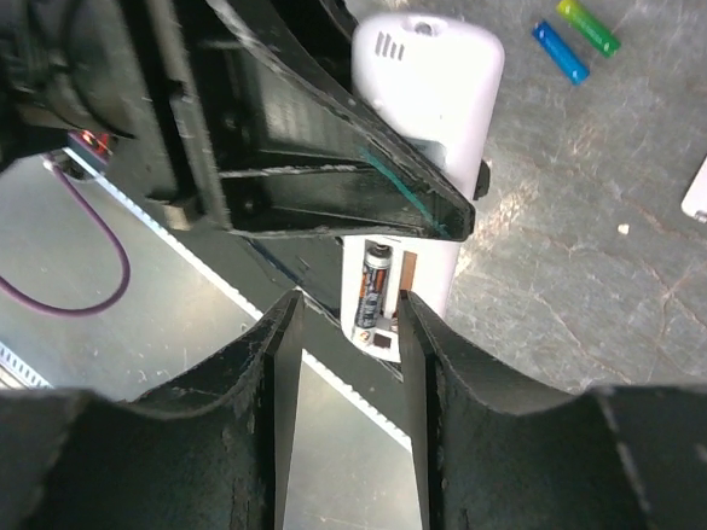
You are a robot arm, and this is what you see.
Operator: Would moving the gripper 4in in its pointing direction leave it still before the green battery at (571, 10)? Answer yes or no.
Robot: Yes.
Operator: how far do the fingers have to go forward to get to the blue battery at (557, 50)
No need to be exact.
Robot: 0.18m in the pointing direction.
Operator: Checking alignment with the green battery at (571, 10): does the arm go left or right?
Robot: For the green battery at (571, 10), it's right.
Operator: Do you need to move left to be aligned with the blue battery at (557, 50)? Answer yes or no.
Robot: No.
